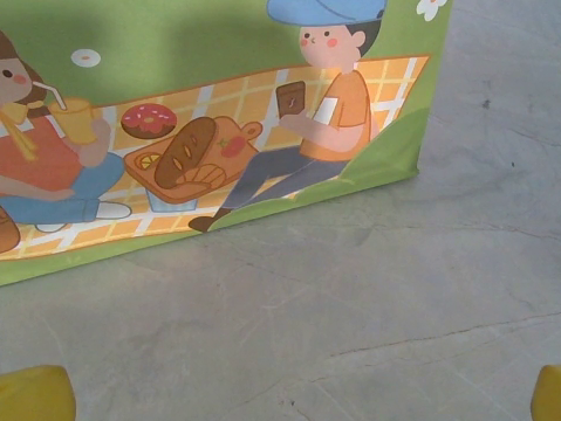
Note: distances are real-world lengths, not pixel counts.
1. Estimate the distance that separates the spot at pixel <510, 33> and the spot at pixel <221, 233>.
The distance is about 8.9 inches.
2. Which is closest to the camera between the spot at pixel <221, 233> and the spot at pixel <65, 220>?
Looks like the spot at pixel <65, 220>.
3. From the camera's point of view, is the spot at pixel <499, 381> more than 12 inches away?
No.
4. does the spot at pixel <369, 25> exceed 10 inches in distance from the camera
No.
